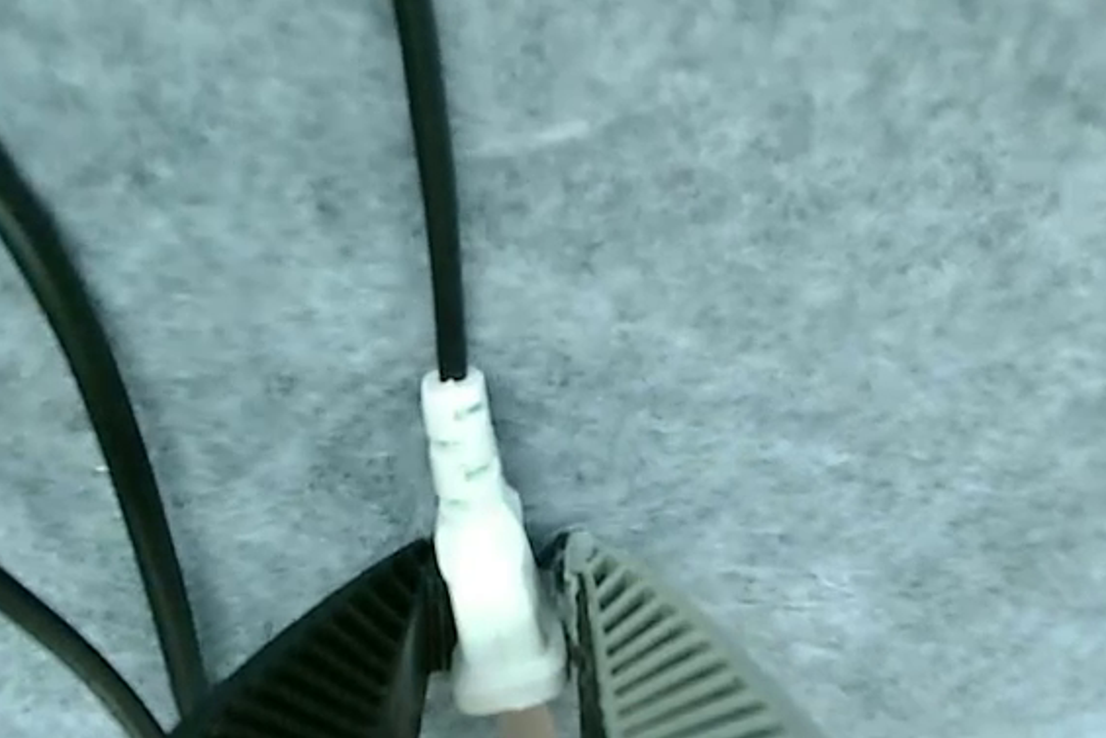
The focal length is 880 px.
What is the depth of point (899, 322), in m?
0.119
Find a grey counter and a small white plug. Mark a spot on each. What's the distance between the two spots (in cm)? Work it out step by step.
Grey counter: pixel (907, 257), depth ≈ 11.4 cm
Small white plug: pixel (486, 619), depth ≈ 12.3 cm
Difference across the image ≈ 7.3 cm
Depth difference = 12.3 − 11.4 = 0.9 cm
Distance = √(difference across the image² + depth difference²) = √(7.3² + 0.9²) = 7.4 cm
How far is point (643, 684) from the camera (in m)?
0.099
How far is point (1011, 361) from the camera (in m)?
0.121
